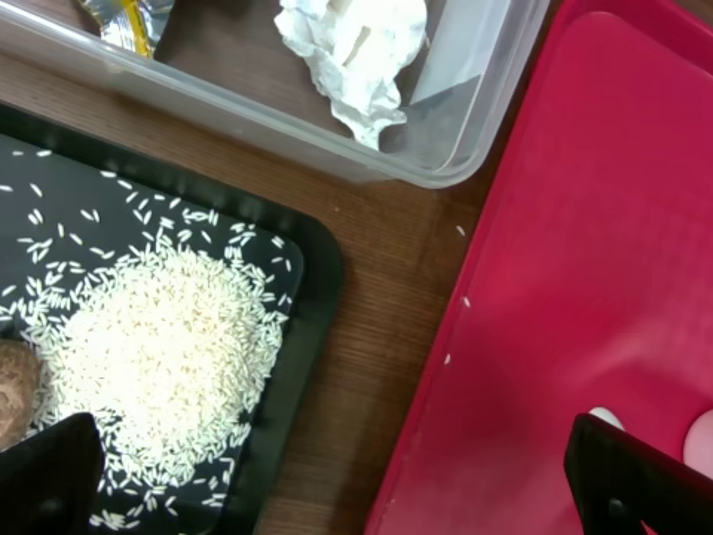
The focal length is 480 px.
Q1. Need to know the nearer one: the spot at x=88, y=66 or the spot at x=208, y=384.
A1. The spot at x=88, y=66.

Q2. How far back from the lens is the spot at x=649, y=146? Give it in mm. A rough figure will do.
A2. 310 mm.

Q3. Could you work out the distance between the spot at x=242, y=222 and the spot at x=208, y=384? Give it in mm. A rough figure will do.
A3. 83 mm.

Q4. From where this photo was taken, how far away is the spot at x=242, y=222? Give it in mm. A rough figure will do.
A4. 240 mm.

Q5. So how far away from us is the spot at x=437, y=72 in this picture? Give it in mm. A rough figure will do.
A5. 229 mm.

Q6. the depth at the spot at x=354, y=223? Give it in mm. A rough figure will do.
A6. 260 mm.

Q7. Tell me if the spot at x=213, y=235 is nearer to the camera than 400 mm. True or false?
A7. True.

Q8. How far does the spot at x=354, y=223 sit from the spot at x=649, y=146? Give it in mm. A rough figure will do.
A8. 201 mm.

